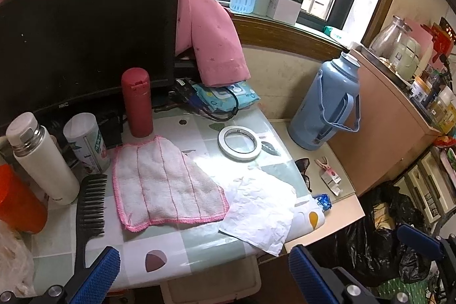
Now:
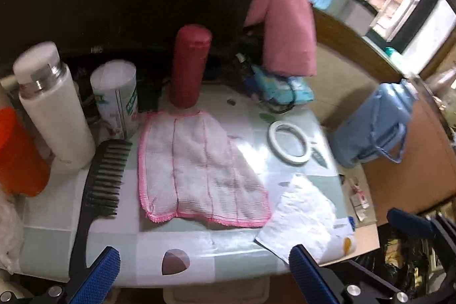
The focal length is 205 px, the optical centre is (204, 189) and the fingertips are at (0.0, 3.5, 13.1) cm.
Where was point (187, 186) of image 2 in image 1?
[153, 199]
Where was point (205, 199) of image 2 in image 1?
[170, 206]
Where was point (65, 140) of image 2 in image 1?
[54, 182]
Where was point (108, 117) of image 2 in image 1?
[83, 158]
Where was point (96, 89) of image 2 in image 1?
[69, 138]
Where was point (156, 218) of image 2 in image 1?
[134, 228]
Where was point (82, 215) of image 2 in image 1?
[78, 238]
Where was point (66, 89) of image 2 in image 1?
[47, 144]
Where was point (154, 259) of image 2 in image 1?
[139, 261]
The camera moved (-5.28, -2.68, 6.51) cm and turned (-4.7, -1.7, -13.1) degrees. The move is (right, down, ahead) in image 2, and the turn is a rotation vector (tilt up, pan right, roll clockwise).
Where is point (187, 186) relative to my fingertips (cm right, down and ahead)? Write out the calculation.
Same point in image 1: (153, 199)
Lens distortion: small
With the camera's turn undone = (153, 199) rotated by (4.7, 1.7, 13.1) degrees = (160, 171)
Parallax in x = 160 − 187 = -27 px
Pixels from centre = 160 − 204 = -44 px
Depth = (focal length × move right − pixels from centre × move ahead) / parallax = (205 × (-5.28) − (-44) × 6.51) / (-27) = (-1082.4 − (-286.44)) / (-27) = -795.96 / (-27) = 29.5 cm
Right of the camera = (x − centre x) × depth / focal length = (187 − 204) × 29.5 / 205 = -2.4 cm
Down from the camera = (y − centre y) × depth / focal length = (186 − 189) × 29.5 / 205 = -0.4 cm
From the fingertips = (right, down, depth) − fingertips = (-2.4, -0.4, 29.5) − (0.0, 3.5, 13.1) = (-2.4, -3.9, 16.4) cm
Between the fingers? no
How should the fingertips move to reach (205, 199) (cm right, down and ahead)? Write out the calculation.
Same point in image 1: (170, 206)
Lens distortion: small
With the camera's turn undone = (170, 206) rotated by (4.7, 1.7, 13.1) degrees = (175, 182)
Parallax in x = 175 − 205 = -30 px
Pixels from centre = 175 − 204 = -29 px
Depth = (focal length × move right − pixels from centre × move ahead) / parallax = (205 × (-5.28) − (-29) × 6.51) / (-30) = (-1082.4 − (-188.79)) / (-30) = -893.61 / (-30) = 29.8 cm
Right of the camera = (x − centre x) × depth / focal length = (205 − 204) × 29.8 / 205 = 0.1 cm
Down from the camera = (y − centre y) × depth / focal length = (199 − 189) × 29.8 / 205 = 1.5 cm
From the fingertips = (right, down, depth) − fingertips = (0.1, 1.5, 29.8) − (0.0, 3.5, 13.1) = (0.1, -2.0, 16.7) cm
Between the fingers? no
